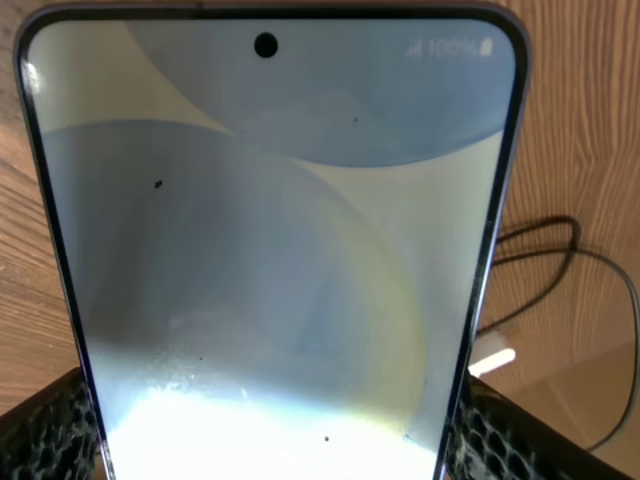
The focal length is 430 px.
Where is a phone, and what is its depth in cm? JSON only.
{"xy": [272, 142], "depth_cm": 6.9}
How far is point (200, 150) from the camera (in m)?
0.069
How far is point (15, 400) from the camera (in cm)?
29.8
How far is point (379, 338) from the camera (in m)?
0.082
